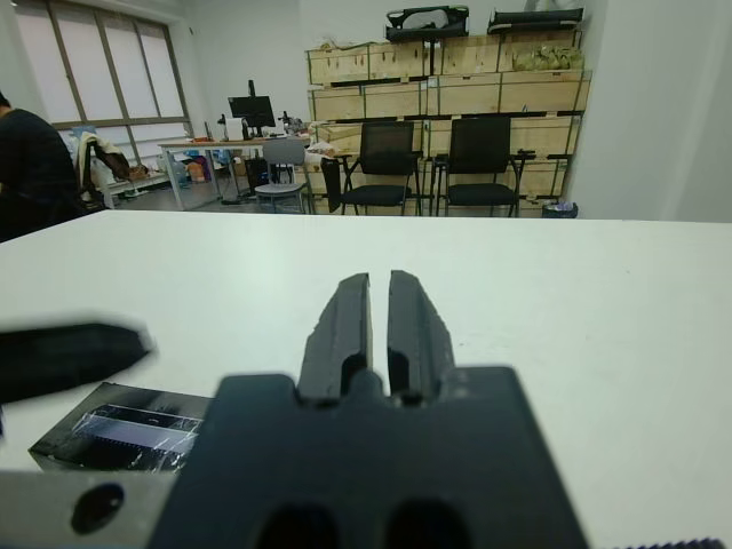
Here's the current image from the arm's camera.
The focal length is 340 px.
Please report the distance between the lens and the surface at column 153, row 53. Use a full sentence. Along the camera's viewing axis, the surface at column 153, row 53 is 446 centimetres out.
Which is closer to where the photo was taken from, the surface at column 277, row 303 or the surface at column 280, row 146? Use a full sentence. Of the surface at column 277, row 303 and the surface at column 280, row 146, nearest the camera position is the surface at column 277, row 303.
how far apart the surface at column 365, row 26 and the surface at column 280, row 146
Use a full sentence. As the crow flies, the surface at column 365, row 26 to the surface at column 280, row 146 is 134 centimetres.
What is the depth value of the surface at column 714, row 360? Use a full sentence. Relative to the camera, the surface at column 714, row 360 sits at a depth of 28 centimetres.
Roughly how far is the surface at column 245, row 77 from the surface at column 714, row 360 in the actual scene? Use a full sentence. The segment joining the surface at column 245, row 77 and the surface at column 714, row 360 has a length of 523 centimetres.
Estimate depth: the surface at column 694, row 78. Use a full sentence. The distance between the camera and the surface at column 694, row 78 comes out to 200 centimetres.
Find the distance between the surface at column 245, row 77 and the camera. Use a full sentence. Measured from the camera, the surface at column 245, row 77 is 425 centimetres away.
